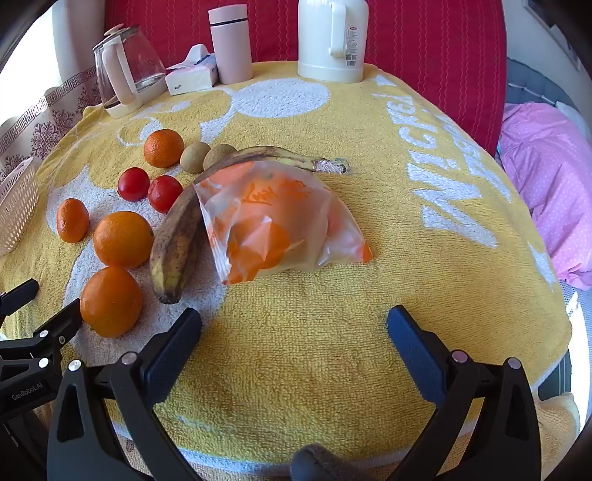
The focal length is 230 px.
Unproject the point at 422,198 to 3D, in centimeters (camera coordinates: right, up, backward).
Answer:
(9.8, 3.5, -15.2)

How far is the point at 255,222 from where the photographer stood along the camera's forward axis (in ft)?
0.280

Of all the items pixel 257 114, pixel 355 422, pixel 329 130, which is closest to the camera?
pixel 355 422

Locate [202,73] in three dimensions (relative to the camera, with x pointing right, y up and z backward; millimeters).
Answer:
(-158, 293, -286)

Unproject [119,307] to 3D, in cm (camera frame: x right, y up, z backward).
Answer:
(-8.9, -3.2, -8.7)

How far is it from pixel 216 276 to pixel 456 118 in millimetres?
995

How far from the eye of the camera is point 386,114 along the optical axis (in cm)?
23.5

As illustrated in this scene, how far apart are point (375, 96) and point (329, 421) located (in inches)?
14.74

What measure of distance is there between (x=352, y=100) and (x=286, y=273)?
0.258 m

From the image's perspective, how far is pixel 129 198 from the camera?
15.0 cm

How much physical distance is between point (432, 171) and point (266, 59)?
0.720m

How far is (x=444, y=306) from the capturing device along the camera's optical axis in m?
0.105

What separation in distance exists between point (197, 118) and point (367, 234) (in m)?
0.246

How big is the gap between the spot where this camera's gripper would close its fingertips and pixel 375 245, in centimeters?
6.0

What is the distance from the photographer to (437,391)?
5.3 cm

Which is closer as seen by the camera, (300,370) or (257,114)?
(300,370)

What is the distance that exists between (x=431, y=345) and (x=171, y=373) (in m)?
0.101

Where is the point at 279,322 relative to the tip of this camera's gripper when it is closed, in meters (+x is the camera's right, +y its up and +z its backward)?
(-0.008, -0.002, 0.023)

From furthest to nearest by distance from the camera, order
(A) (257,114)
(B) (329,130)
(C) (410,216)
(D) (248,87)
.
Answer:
1. (D) (248,87)
2. (A) (257,114)
3. (B) (329,130)
4. (C) (410,216)

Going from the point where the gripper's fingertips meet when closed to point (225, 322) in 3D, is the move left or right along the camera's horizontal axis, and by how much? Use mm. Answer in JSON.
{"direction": "left", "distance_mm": 35}

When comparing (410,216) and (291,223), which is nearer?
(291,223)

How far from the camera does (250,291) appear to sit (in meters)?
0.116

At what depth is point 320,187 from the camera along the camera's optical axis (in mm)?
109

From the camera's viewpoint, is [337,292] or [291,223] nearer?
[291,223]

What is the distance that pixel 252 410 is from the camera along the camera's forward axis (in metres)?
0.079

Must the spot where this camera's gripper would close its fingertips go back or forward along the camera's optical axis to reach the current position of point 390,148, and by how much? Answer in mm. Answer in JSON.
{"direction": "forward", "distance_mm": 60}

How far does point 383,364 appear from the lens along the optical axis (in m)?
0.091
